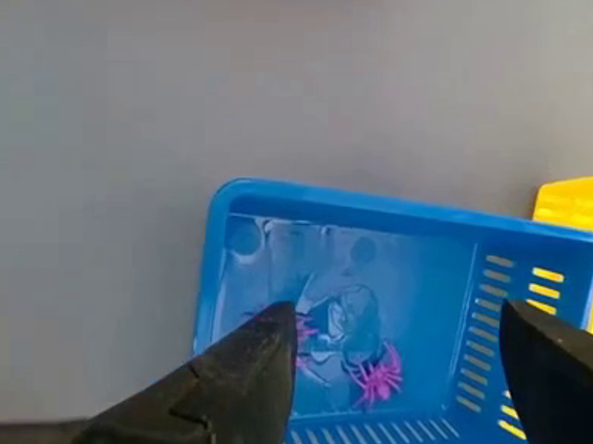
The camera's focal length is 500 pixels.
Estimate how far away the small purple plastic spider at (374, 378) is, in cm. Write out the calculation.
Physical size ≈ 1.9 cm
Endpoints: (362, 363), (389, 395)
Size in pixels = sqrt((389 - 362)^2 + (395 - 363)^2) = 42 px
Distance = focal length * physical size / size in pixels = 500 * 1.9 / 42 = 22.6 cm
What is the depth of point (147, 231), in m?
0.173
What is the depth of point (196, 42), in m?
0.169
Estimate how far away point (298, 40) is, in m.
0.184
